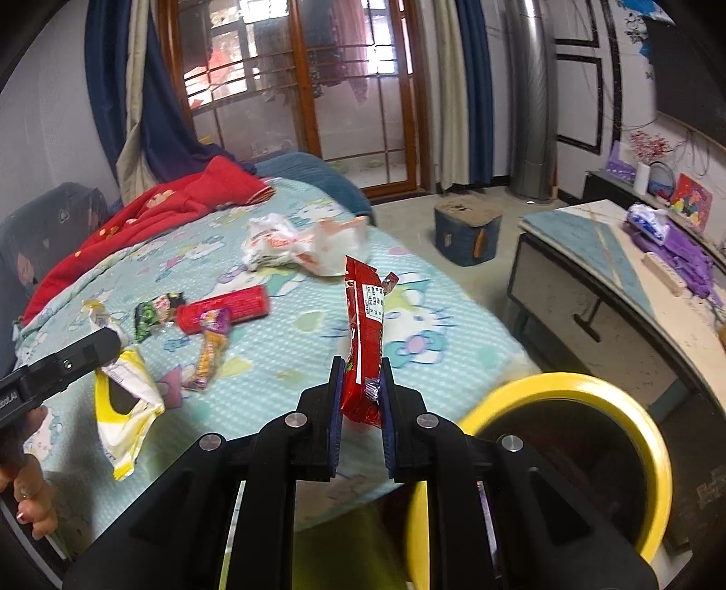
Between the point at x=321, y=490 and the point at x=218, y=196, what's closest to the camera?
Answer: It's the point at x=321, y=490.
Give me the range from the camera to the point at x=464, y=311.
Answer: Roughly 23.4 cm from the viewpoint.
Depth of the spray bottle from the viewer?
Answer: There isn't a spray bottle in this view.
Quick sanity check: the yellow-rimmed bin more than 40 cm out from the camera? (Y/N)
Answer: N
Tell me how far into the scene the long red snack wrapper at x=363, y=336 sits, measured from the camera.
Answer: Maybe 12.1 cm.
